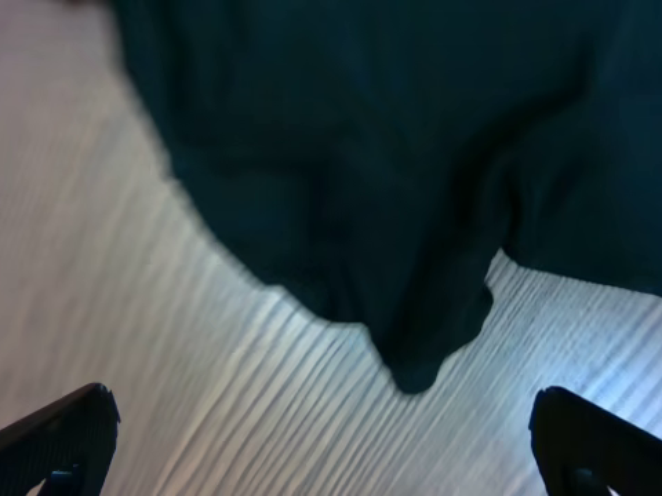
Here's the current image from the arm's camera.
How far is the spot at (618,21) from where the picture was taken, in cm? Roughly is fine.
Roughly 20 centimeters from the viewpoint.
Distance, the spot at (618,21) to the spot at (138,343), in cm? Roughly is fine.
My estimate is 29 centimeters.
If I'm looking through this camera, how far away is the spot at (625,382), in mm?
The camera is 222 millimeters from the spot at (625,382).
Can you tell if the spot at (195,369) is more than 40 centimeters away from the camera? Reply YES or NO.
NO
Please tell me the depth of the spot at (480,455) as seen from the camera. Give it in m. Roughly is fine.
Roughly 0.24 meters from the viewpoint.
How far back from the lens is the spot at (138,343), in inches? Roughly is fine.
Roughly 10 inches from the viewpoint.
